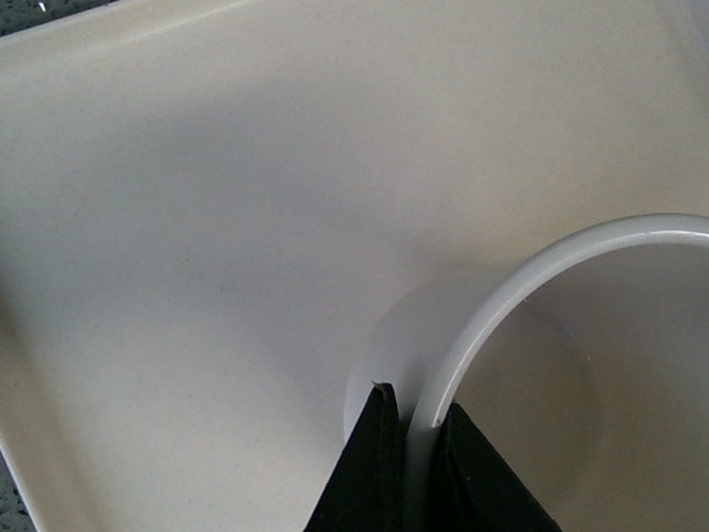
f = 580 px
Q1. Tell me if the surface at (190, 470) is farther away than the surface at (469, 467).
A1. yep

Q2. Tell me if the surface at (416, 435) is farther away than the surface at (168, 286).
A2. nope

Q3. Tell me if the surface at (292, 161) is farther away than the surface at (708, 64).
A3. nope

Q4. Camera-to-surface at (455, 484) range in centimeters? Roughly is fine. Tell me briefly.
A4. Roughly 7 cm.

